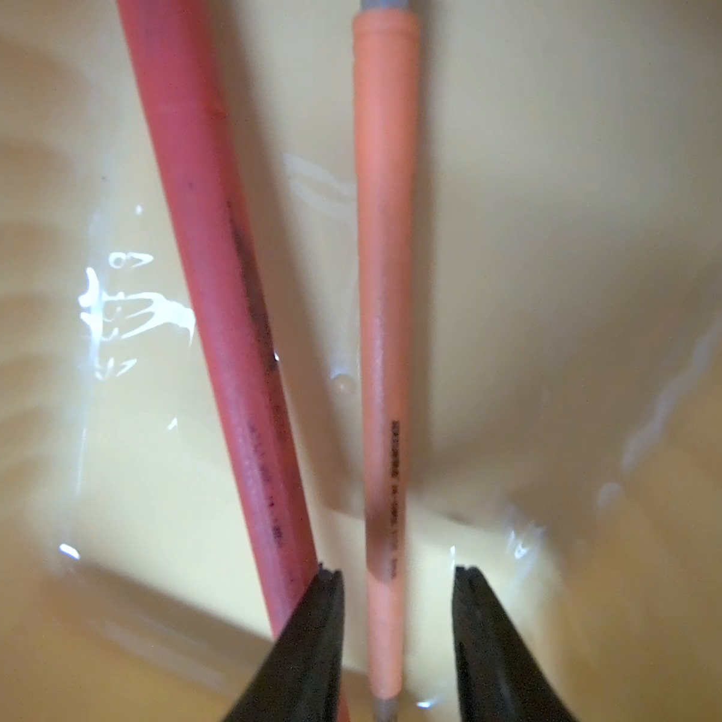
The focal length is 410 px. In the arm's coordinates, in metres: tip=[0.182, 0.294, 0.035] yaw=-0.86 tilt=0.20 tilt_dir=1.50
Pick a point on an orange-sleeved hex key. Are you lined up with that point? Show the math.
Orange-sleeved hex key: pixel (386, 28)
Going straight down, the gripper lands at: (408, 562)
Gap right in the picture ≈ -0.004 m
Gap up in the picture ≈ 0.105 m
Picture right, in the arm's axes = (cos(yaw), sin(yaw)) = (cos(-0.86), sin(-0.86)) = (0.652, -0.758)
Picture up, in the arm's axes = (-sin(yaw), cos(yaw)) = (0.758, 0.652)
Move = gap right × picture right + gap up × picture up = -0.004 × (0.652, -0.758) + 0.105 × (0.758, 0.652) = (0.077, 0.071) m
Goal = tip + move = (0.182, 0.294) + (0.077, 0.071) = (0.259, 0.365) m
Length of the move = √(0.077² + 0.071²) = 0.105 m
Lined up (within 0.02 m)? 0.105 ≥ 0.02, so no
